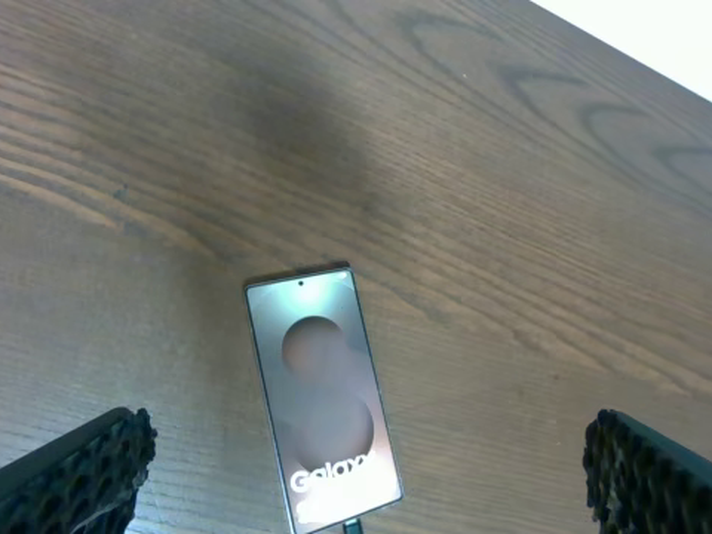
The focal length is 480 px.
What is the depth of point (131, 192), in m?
0.310
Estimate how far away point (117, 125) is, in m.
0.316
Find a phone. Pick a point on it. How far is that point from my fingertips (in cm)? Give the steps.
Where the fingertips would meet: pixel (365, 437), depth: about 9.5 cm
Phone: pixel (341, 482), depth: about 31.3 cm
Forward = object depth - fingertip depth = 31.3 - 9.5 = 21.8 cm
Right of the fingertips: about -1.8 cm
Down from the fingertips: about 10.7 cm
Total distance = sqrt(forward^2 + right^2 + down^2) = sqrt(21.8^2 + (-1.8)^2 + 10.7^2) = 24.4 cm
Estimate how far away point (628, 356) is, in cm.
43.5
